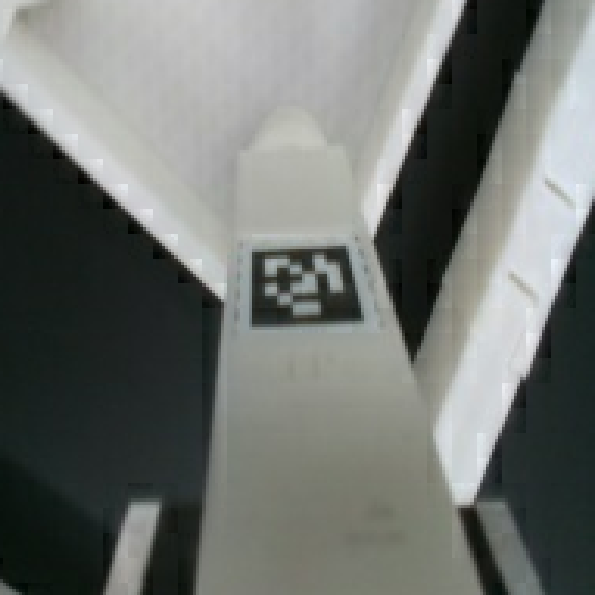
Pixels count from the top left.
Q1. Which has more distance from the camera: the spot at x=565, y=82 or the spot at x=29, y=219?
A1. It's the spot at x=29, y=219.

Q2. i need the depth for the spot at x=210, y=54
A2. Close to 172 millimeters.

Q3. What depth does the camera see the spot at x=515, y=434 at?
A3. About 208 millimeters from the camera.

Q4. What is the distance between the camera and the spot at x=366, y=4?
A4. That's 171 millimeters.

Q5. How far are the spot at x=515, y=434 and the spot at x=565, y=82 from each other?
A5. About 89 millimeters, straight-line.

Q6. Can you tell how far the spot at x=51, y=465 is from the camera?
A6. Around 207 millimeters.

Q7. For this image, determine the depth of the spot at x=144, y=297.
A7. The camera is 193 millimeters from the spot at x=144, y=297.

